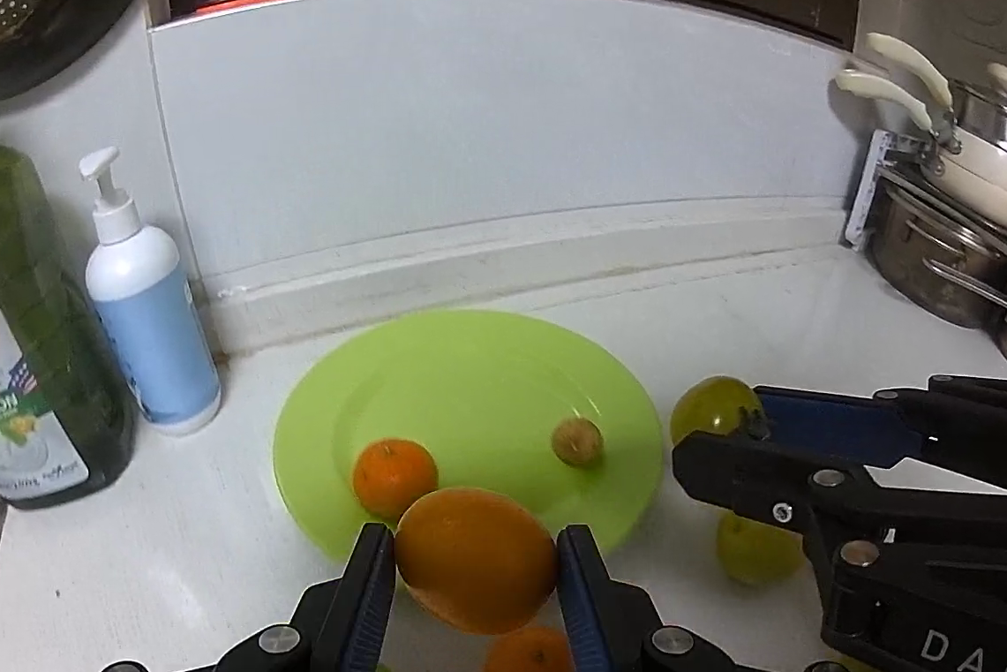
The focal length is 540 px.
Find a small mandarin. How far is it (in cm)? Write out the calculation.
Pixel: (395, 478)
Opposite edges: (359, 502), (424, 448)
Apparent size = sqrt((424 - 359)^2 + (502 - 448)^2) = 85 px
Physical size: about 4.2 cm
Distance = focal length * physical size / apparent size = 540 * 4.2 / 85 = 26.7 cm
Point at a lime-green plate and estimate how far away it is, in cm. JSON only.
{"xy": [464, 367], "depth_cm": 36.1}
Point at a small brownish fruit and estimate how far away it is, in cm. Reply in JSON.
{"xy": [576, 440], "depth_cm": 28.4}
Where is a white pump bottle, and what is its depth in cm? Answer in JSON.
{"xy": [151, 323], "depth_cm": 26.2}
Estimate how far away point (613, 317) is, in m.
0.420
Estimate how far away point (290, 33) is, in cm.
26.7
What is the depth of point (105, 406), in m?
0.278
